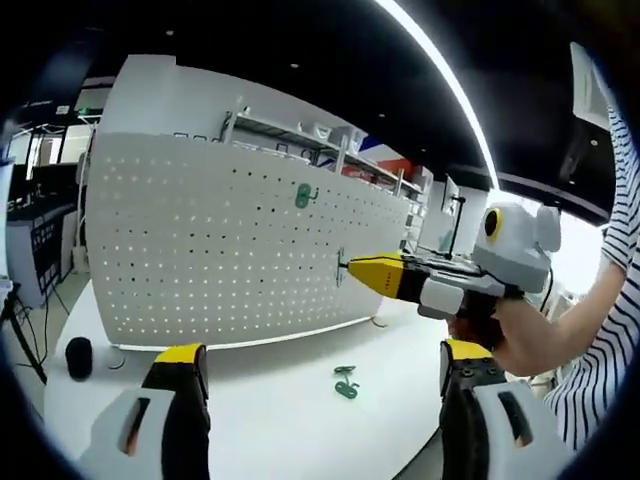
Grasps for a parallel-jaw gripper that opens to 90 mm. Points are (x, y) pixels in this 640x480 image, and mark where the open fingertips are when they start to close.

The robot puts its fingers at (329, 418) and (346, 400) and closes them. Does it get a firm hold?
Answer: No

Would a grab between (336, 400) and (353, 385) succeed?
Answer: Yes

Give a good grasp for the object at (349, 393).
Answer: [[335, 398], [354, 385]]

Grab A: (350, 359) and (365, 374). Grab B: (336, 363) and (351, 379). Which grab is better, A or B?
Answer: B

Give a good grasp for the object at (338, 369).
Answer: [[323, 368], [364, 373]]

